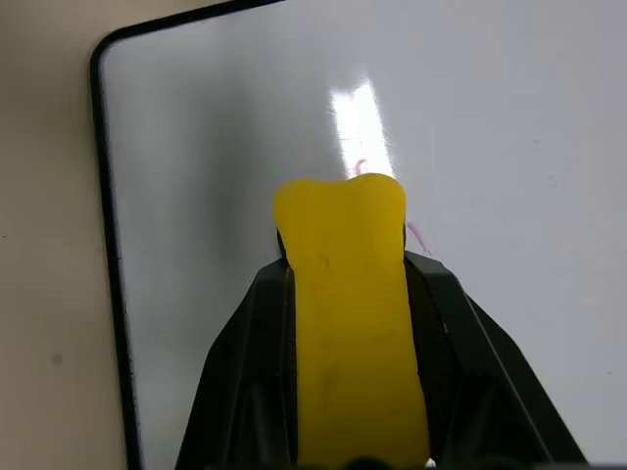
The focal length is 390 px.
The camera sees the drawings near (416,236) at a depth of 119 millimetres.
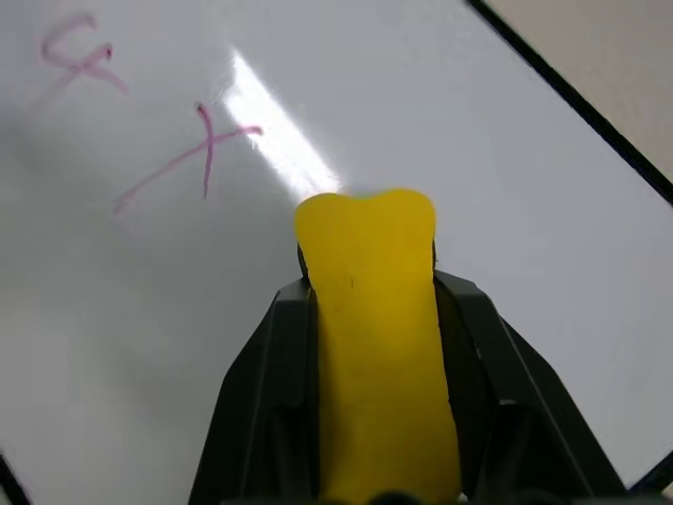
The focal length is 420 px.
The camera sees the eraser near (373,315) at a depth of 85 millimetres.
